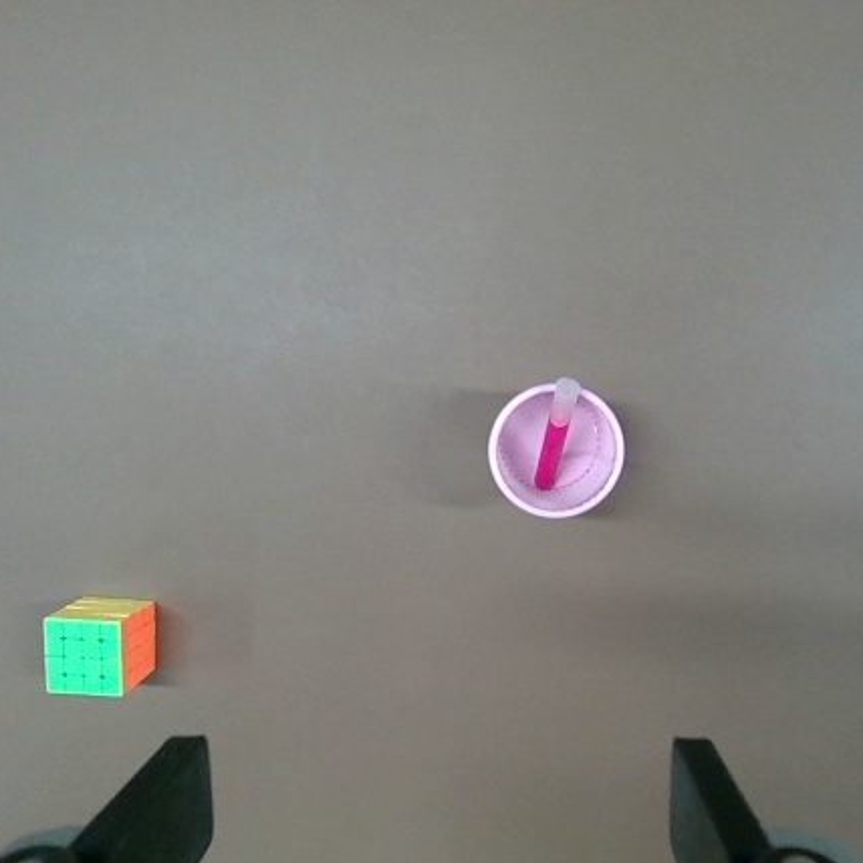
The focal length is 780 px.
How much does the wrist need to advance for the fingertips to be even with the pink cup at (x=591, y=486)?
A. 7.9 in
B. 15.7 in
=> B
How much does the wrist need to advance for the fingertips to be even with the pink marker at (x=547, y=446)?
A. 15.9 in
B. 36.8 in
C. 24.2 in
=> A
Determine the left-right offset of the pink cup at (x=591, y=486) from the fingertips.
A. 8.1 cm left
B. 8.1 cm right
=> B
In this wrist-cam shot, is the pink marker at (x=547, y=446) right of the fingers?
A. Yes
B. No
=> A
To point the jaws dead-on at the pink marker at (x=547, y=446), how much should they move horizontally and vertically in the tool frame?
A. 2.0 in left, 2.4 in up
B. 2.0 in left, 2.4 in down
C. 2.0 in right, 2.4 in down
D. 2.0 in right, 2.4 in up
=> D
